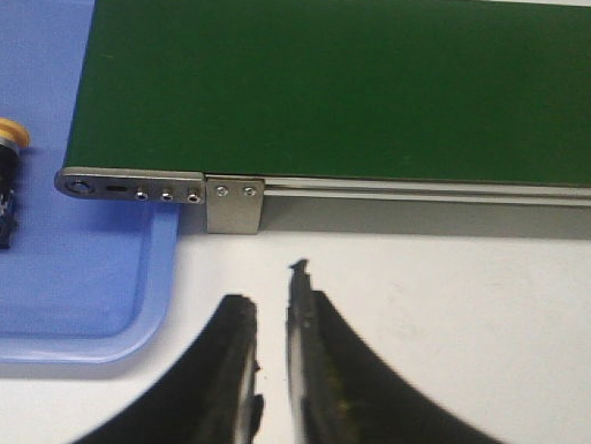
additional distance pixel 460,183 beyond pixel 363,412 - 254 millimetres
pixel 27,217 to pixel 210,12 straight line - 174 millimetres
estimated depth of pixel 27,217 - 349 millimetres
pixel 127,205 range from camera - 362 millimetres
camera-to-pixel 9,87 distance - 388 millimetres
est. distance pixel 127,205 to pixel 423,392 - 216 millimetres
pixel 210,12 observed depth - 357 millimetres
